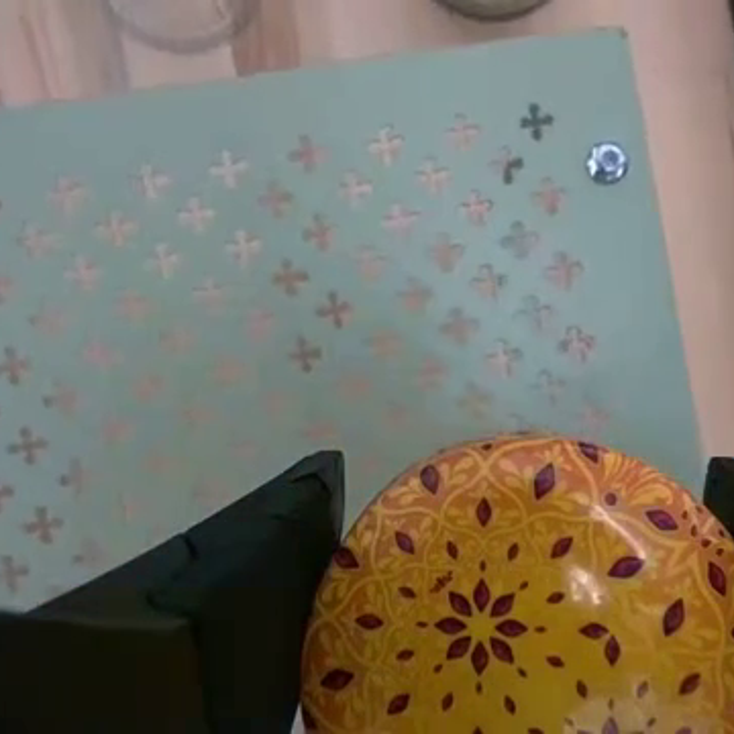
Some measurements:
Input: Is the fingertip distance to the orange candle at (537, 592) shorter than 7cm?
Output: Yes.
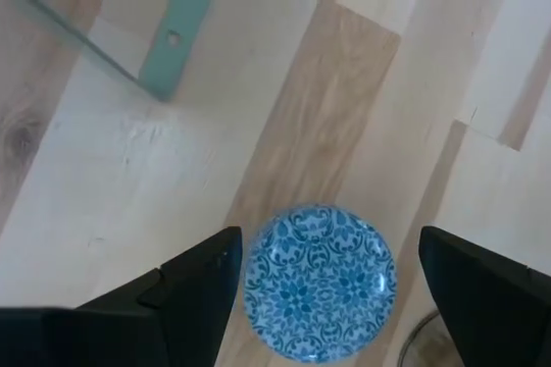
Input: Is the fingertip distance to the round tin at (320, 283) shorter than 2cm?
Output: No.
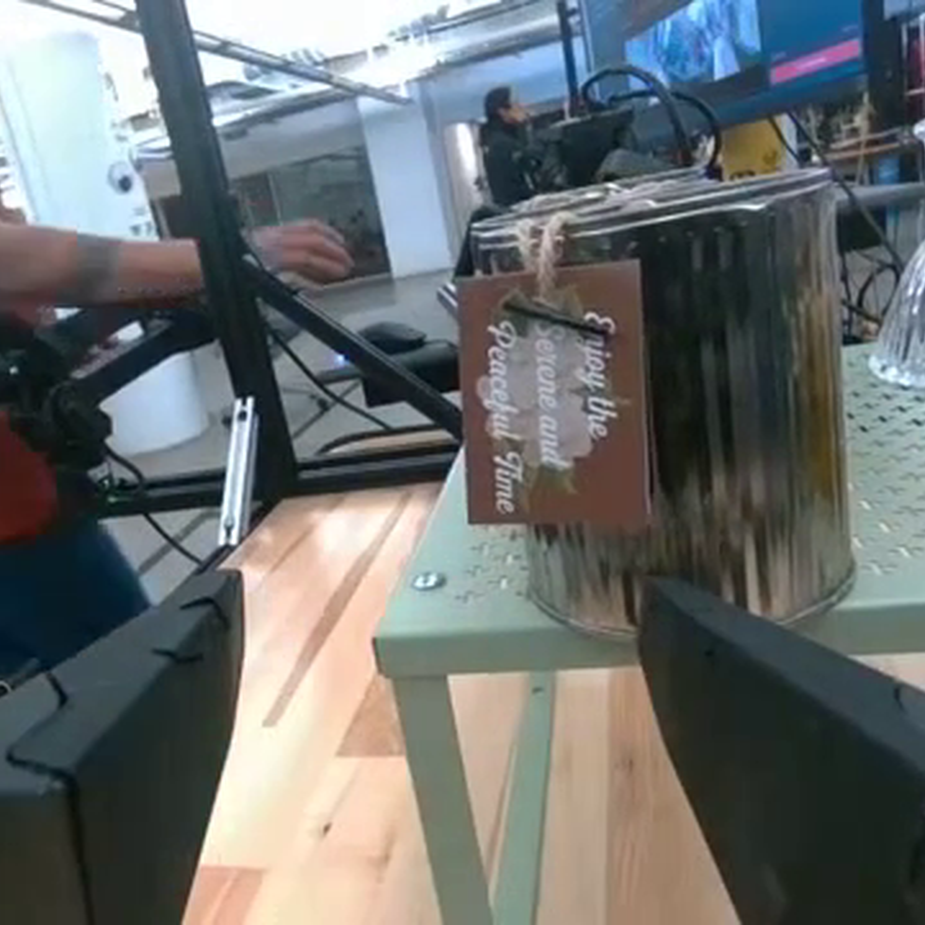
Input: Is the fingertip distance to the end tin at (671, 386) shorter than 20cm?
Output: Yes.
